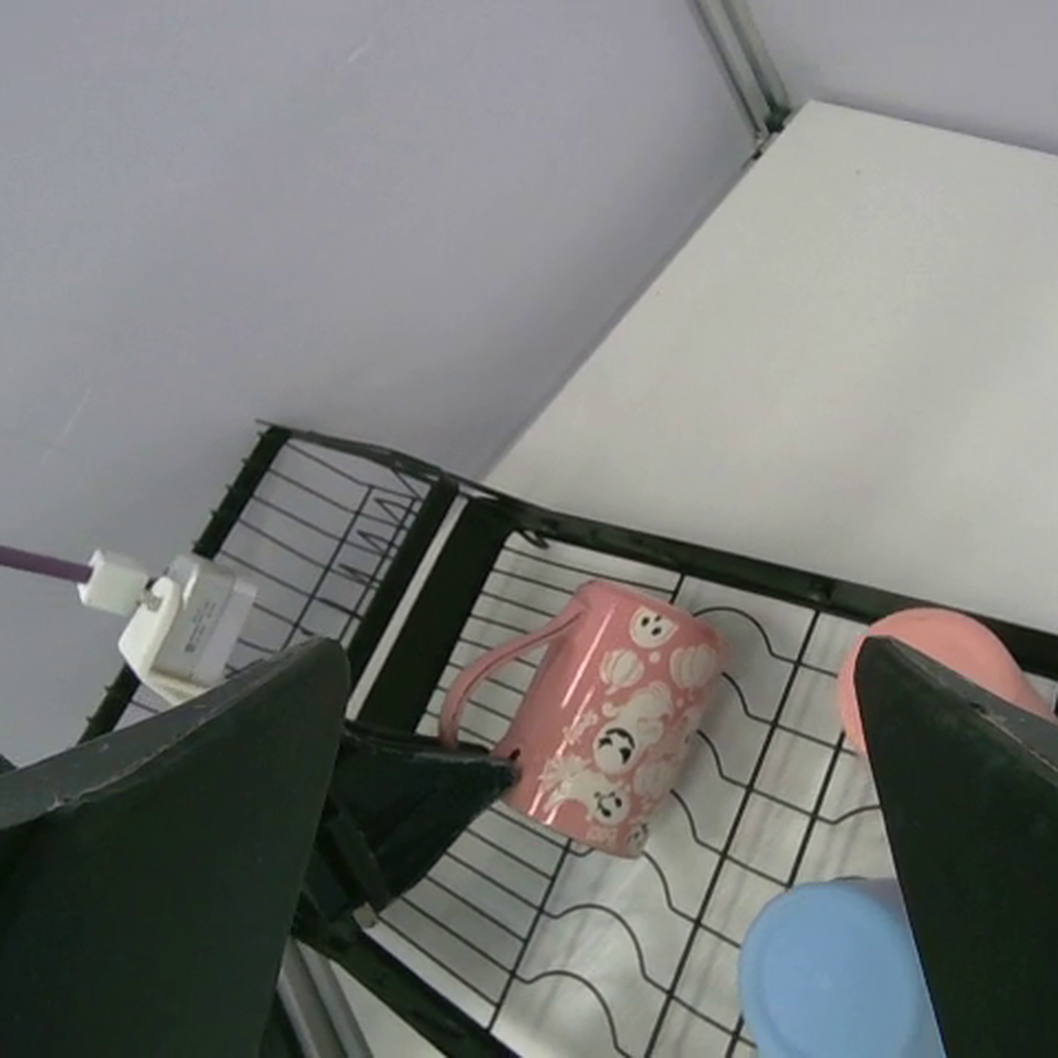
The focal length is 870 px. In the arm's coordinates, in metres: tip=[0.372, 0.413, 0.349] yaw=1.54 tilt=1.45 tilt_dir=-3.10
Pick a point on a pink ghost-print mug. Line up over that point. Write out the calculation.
Pink ghost-print mug: at (613, 704)
Spot straight below the gripper: (940, 916)
Error right in the image ≈ -0.114 m
Error up in the image ≈ 0.087 m
Image right, in the arm's axes = (cos(yaw), sin(yaw)) = (cos(1.54), sin(1.54)) = (0.031, 1.000)
Image up, in the arm's axes = (-sin(yaw), cos(yaw)) = (-1.000, 0.031)
Move = error right · image right + error up · image up = -0.114 · (0.031, 1.000) + 0.087 · (-1.000, 0.031) = (-0.091, -0.111) m
Target = tip + move = (0.372, 0.413) + (-0.091, -0.111) = (0.281, 0.302) m
Length of the move = √((-0.091)² + (-0.111)²) = 0.144 m
Lined up before moving (within 0.02 m)? 0.144 ≥ 0.02, so no
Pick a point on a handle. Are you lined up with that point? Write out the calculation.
Handle: at (492, 660)
Spot straight below the gripper: (940, 916)
Error right in the image ≈ -0.168 m
Error up in the image ≈ 0.111 m
Image right, in the arm's axes = (cos(yaw), sin(yaw)) = (cos(1.54), sin(1.54)) = (0.031, 1.000)
Image up, in the arm's axes = (-sin(yaw), cos(yaw)) = (-1.000, 0.031)
Move = error right · image right + error up · image up = -0.168 · (0.031, 1.000) + 0.111 · (-1.000, 0.031) = (-0.116, -0.165) m
Target = tip + move = (0.372, 0.413) + (-0.116, -0.165) = (0.256, 0.248) m
Length of the move = √((-0.116)² + (-0.165)²) = 0.202 m
Lined up (within 0.02 m)? 0.202 ≥ 0.02, so no
